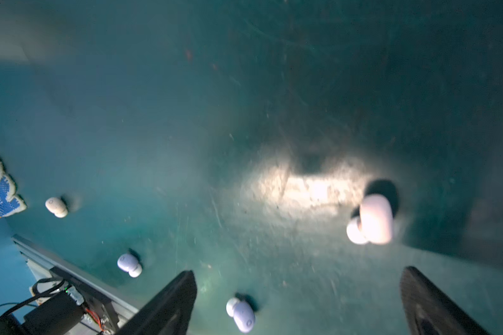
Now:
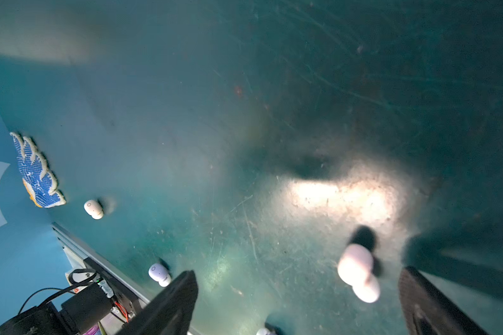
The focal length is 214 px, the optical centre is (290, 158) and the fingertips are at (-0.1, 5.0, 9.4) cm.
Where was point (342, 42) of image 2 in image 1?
out of view
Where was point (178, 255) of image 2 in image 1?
[147, 240]
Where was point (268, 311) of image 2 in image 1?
[235, 279]
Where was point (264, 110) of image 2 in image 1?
[213, 70]
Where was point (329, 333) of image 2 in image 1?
[292, 287]
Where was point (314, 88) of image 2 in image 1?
[253, 41]
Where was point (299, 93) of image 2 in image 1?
[241, 48]
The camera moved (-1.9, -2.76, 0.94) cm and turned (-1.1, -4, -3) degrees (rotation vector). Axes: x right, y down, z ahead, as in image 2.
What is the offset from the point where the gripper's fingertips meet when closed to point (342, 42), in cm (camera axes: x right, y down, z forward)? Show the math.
Same point in image 1: out of view, so can't triangulate
Estimated depth ≈ 8.6 cm
Right of the camera ≈ 2.1 cm
Down from the camera ≈ -4.3 cm
Offset = (right, down, depth) - fingertips = (2.1, -4.3, 8.6) - (-0.1, 5.0, 9.4) = (2.2, -9.3, -0.8) cm
Is that point where the fingertips would close? no
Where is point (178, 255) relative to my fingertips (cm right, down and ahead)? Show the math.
Same point in image 1: (147, 240)
Lens distortion: small
Without the rotation = (147, 240) rotated by (1.1, 4, 3) degrees = (165, 225)
Shift in y = 225 - 255 = -30 px
Pixels from centre = 225 - 158 = 67 px
Depth = (focal length * move down - pixels from centre * move ahead) / shift = (214 * (-2.76) - 67 * 0.94) / (-30) = (-590.64 - 62.98) / (-30) = -653.62 / (-30) = 21.8 cm
Right of the camera ≈ -11.5 cm
Down from the camera ≈ 9.3 cm
Offset = (right, down, depth) - fingertips = (-11.5, 9.3, 21.8) - (-0.1, 5.0, 9.4) = (-11.4, 4.3, 12.4) cm
Is that point where the fingertips would close? no
